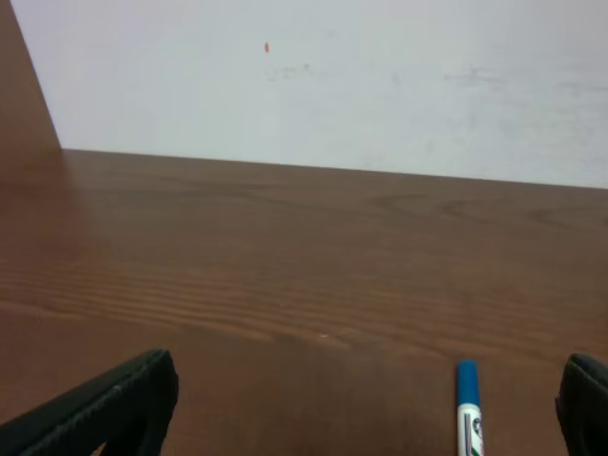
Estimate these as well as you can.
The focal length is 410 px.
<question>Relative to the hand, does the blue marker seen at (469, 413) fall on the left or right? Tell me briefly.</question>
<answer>Should be right.</answer>
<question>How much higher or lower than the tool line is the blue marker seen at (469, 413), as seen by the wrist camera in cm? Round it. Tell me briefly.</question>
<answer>Roughly 15 cm down.</answer>
